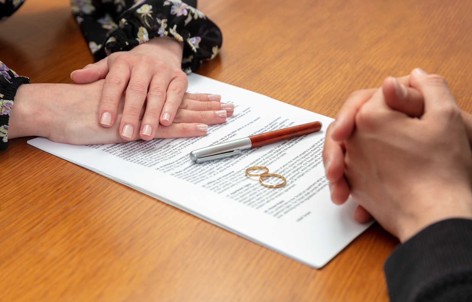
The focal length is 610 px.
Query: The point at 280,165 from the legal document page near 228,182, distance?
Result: Around 4.9 centimeters.
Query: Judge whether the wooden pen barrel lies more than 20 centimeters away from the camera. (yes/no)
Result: Yes.
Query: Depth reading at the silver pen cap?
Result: Around 51.7 centimeters.
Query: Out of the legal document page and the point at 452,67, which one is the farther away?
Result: The point at 452,67.
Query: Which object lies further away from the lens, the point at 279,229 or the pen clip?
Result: The pen clip.
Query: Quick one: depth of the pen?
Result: Around 52.6 centimeters.
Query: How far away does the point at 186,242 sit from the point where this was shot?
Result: Around 44.5 centimeters.
